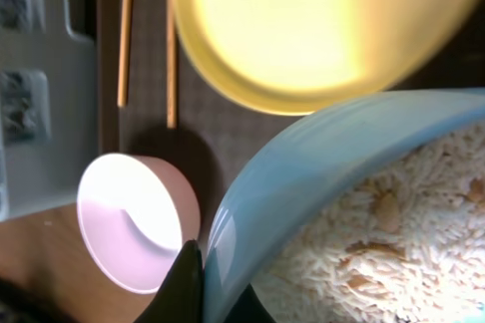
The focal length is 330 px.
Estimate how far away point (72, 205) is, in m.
0.39
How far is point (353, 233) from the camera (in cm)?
10.4
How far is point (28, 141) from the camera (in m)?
0.28
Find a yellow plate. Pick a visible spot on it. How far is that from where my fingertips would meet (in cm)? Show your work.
Where the fingertips would meet: at (201, 267), depth ≈ 9.5 cm
Yellow plate: at (303, 38), depth ≈ 21.6 cm
Ahead = object depth - fingertip depth = 21.6 - 9.5 = 12.1 cm
Right of the fingertips ≈ 6.8 cm
Down from the fingertips ≈ -10.9 cm
Total distance = sqrt(ahead^2 + right^2 + down^2) = sqrt(12.1^2 + 6.8^2 + (-10.9)^2) = 17.6 cm
